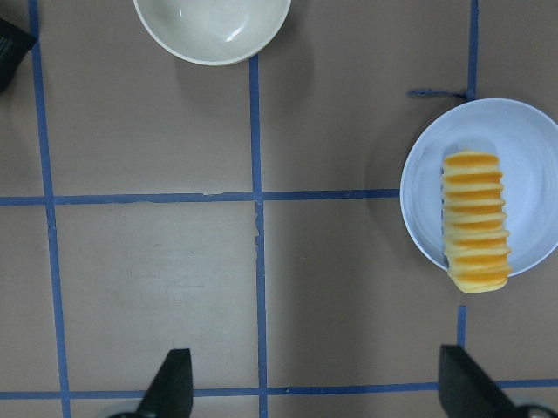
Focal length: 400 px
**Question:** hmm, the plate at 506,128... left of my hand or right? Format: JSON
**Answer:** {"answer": "right"}

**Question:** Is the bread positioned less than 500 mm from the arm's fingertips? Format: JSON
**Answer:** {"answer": true}

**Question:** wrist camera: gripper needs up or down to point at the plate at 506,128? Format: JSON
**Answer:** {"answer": "up"}

